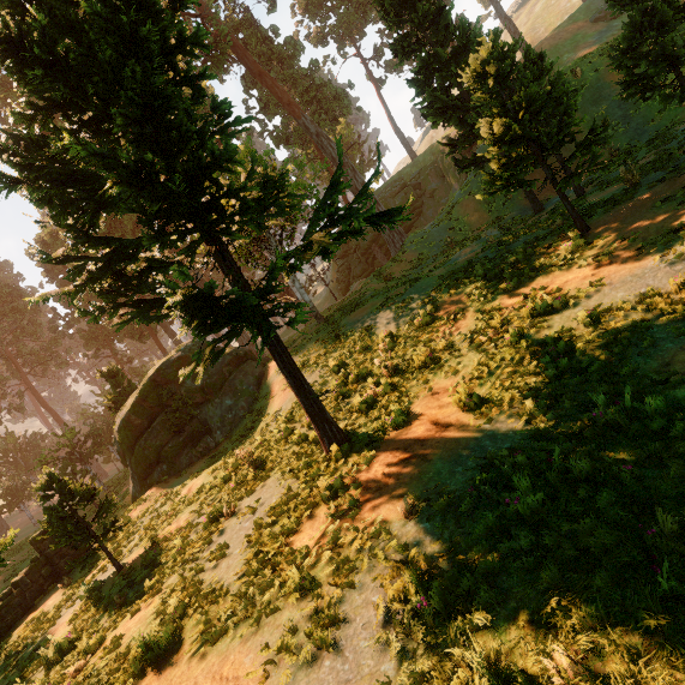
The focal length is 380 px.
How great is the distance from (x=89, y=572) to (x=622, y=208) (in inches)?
816

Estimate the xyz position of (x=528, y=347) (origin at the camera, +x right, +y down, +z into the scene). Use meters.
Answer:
(4.46, 0.10, 9.32)

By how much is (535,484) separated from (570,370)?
10.6 ft

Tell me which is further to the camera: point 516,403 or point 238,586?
point 516,403

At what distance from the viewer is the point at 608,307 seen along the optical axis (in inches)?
338

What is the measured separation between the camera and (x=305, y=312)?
537cm

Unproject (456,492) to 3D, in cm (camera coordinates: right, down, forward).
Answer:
(181, 238, 622)

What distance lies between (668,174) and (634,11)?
5.59 meters

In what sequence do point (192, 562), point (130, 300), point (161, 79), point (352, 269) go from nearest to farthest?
1. point (161, 79)
2. point (192, 562)
3. point (130, 300)
4. point (352, 269)

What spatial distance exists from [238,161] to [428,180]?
3831 cm

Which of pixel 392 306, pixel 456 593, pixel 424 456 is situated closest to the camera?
pixel 456 593

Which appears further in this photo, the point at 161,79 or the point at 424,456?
the point at 424,456

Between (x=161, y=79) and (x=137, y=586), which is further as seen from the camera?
(x=137, y=586)

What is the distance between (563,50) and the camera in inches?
1282

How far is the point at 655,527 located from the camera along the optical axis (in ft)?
13.1

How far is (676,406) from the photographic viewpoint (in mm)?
5742

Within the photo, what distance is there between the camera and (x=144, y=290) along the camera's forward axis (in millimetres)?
9034

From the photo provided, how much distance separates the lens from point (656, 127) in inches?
792

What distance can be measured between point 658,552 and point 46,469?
13307mm

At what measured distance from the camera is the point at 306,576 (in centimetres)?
584

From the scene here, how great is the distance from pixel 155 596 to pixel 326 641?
518 cm

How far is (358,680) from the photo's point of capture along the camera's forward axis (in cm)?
405

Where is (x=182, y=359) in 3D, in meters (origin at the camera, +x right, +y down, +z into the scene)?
(-7.93, 0.81, 18.91)
